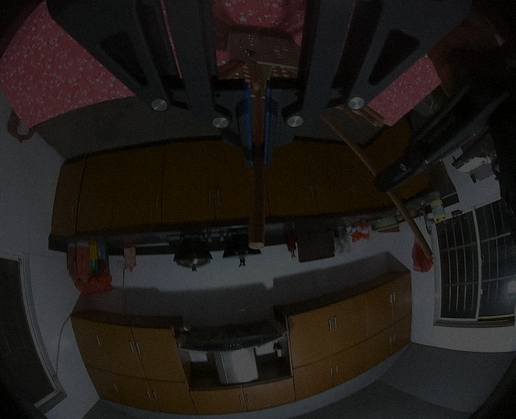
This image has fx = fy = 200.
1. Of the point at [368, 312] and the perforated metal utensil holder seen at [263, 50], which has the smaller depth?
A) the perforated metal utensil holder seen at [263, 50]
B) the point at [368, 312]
A) the perforated metal utensil holder seen at [263, 50]
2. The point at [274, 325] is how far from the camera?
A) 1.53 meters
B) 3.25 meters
A) 1.53 meters
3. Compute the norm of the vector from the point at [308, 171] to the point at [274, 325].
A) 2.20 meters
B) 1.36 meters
B) 1.36 meters
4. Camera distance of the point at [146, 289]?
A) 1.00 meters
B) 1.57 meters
B) 1.57 meters
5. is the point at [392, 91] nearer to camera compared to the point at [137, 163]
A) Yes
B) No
A) Yes
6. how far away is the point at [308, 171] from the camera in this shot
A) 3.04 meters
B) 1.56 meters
B) 1.56 meters
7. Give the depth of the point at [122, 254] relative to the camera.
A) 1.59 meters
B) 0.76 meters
A) 1.59 meters
